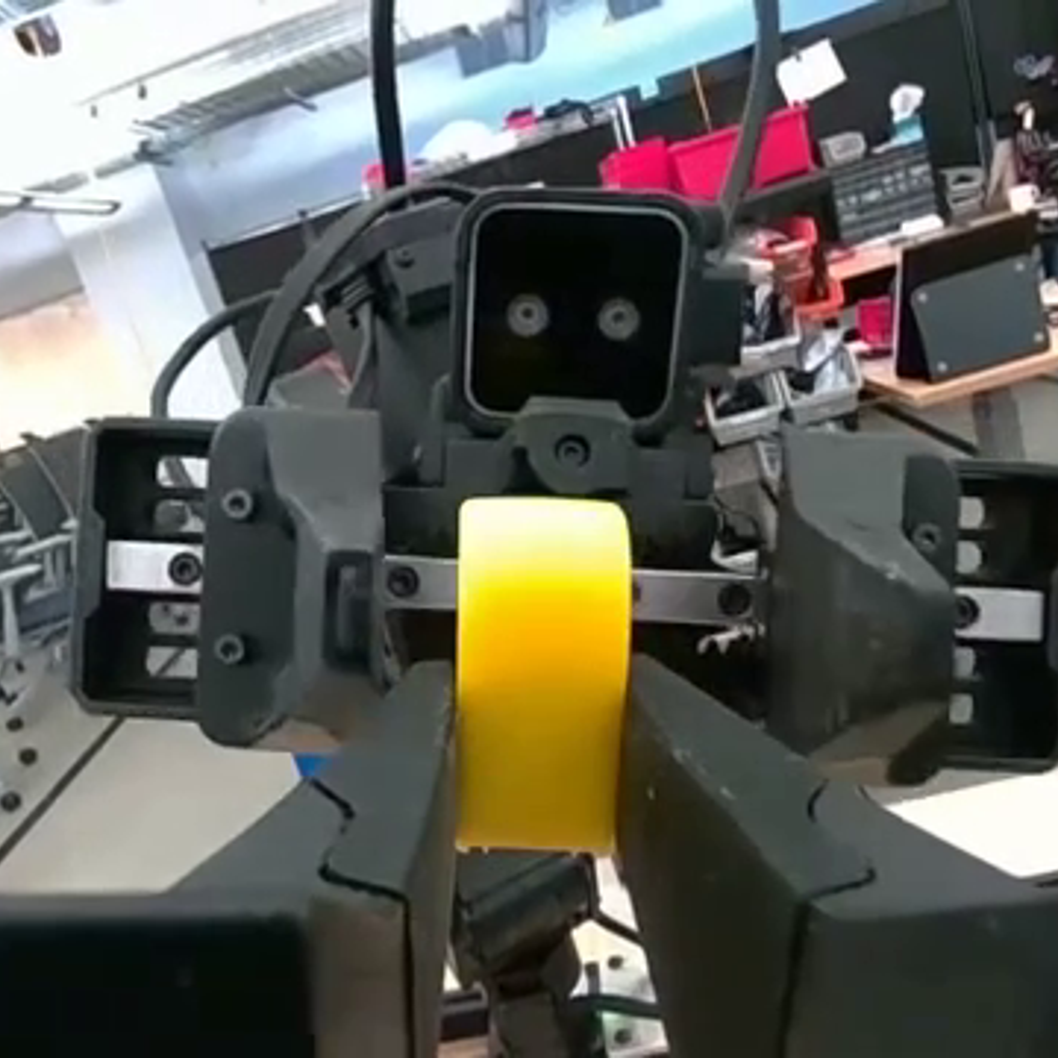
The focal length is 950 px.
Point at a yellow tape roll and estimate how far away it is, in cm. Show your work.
Position in the image: (545, 583)
Edge pixels: (543, 501), (543, 847)
Apparent span = 847 - 501 = 346 px
True span ≈ 3.5 cm
Depth = focal length * true span / apparent span = 950 * 3.5 / 346 = 9.6 cm
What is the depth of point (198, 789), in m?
2.934
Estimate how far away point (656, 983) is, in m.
0.086
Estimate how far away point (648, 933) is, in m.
0.088
